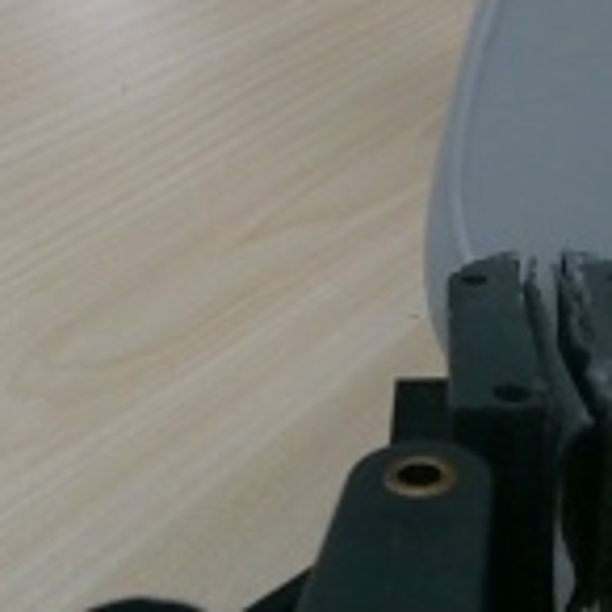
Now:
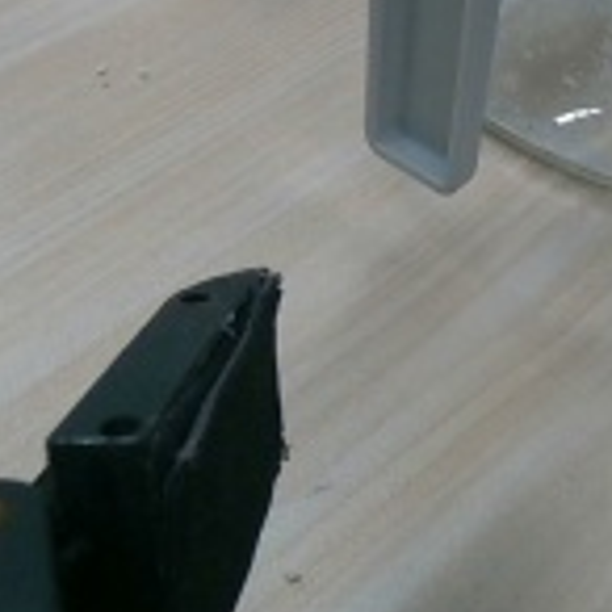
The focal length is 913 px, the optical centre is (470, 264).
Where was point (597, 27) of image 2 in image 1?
out of view
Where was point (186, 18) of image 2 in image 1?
[240, 528]
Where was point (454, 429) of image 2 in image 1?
out of view
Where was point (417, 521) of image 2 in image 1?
out of view
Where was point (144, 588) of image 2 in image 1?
on the gripper
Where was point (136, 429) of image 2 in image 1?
on the gripper
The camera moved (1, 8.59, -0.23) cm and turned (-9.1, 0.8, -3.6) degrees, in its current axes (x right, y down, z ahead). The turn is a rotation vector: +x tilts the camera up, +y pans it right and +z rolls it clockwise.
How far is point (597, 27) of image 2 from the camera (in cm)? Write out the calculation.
Same point in image 1: out of view, so can't triangulate
Depth ≈ 17.0 cm
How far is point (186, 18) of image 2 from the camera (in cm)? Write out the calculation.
Same point in image 1: (240, 528)
Lens distortion: small
With the camera's turn undone = (240, 528) rotated by (9.1, -0.8, 3.6) degrees = (223, 363)
Parallax in y = 363 - 18 = 345 px
Pixels from centre = 363 - 264 = 99 px
Depth = (focal length · move down - pixels from centre · move ahead) / parallax = (913 · 8.59 - 99 · (-0.23)) / 345 = (7842.67 - (-22.77)) / 345 = 7865.44 / 345 = 22.8 cm
